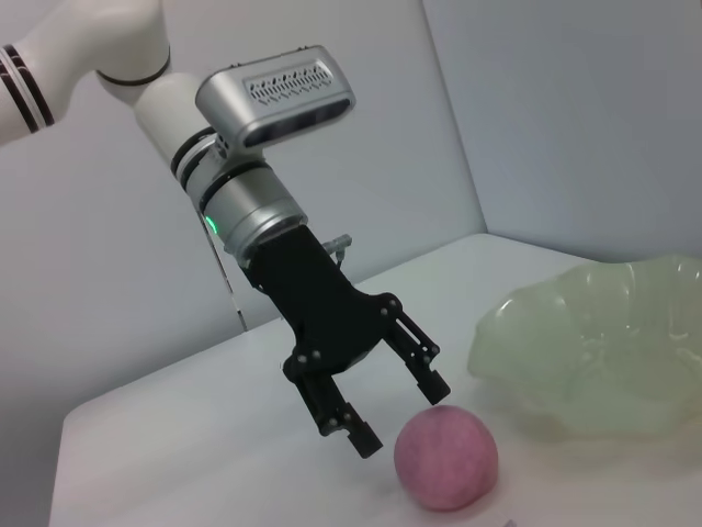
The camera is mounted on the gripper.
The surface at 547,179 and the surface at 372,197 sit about 239 mm from each other.
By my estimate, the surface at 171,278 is 845 mm from the camera.
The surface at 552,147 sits 742 mm from the camera.
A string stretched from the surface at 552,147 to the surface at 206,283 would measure 456 mm.
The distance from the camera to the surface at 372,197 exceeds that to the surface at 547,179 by 131 mm.
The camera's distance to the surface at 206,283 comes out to 861 mm.
